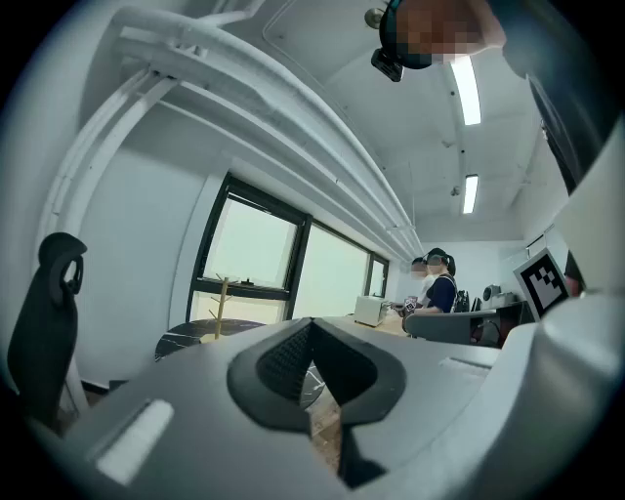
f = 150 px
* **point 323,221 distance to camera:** 1.77 m
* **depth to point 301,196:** 1.27 m
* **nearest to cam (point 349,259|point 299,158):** Point 299,158
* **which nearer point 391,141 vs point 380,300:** Point 380,300
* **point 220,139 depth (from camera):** 0.77 m
